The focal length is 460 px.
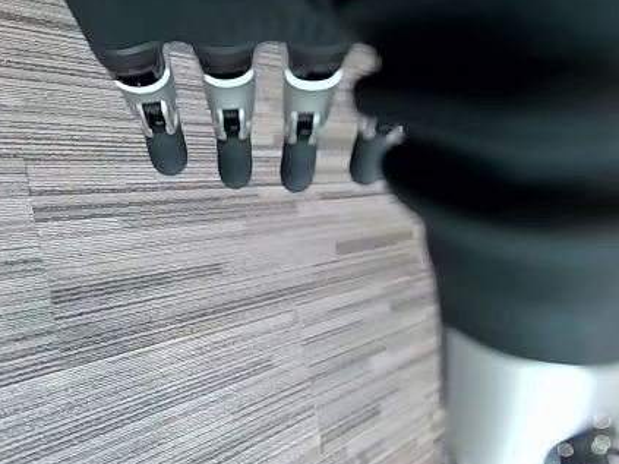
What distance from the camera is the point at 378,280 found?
3.401 feet

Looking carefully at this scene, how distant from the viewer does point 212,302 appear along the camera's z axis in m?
0.75

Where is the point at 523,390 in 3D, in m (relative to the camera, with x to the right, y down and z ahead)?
(0.047, 0.034, 0.099)

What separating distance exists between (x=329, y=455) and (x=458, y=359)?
33.78 inches

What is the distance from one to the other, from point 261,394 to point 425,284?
0.55m

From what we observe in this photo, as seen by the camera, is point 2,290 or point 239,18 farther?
point 2,290

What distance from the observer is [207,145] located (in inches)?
30.87

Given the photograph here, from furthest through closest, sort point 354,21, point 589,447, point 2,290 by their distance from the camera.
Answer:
point 2,290 → point 589,447 → point 354,21

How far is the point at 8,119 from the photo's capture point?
58.6 cm

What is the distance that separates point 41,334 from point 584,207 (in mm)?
653

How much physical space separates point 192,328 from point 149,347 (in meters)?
0.07

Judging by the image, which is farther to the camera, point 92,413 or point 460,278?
point 92,413

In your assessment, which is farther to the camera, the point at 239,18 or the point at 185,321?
the point at 185,321

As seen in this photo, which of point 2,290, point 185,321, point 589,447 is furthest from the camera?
point 185,321

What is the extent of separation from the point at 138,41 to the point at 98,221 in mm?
627

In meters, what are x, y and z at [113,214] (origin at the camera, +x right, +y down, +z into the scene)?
(-0.282, -0.025, 0.659)

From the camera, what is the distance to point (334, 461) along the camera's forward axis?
86.9 centimetres

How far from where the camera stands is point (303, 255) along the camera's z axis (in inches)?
35.28

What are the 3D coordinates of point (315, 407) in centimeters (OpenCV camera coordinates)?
(1.2, 33.7, 85.9)

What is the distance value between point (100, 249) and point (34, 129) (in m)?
0.18

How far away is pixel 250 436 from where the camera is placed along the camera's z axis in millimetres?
759

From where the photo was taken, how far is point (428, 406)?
42.77 inches

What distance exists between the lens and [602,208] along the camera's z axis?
0.06 metres
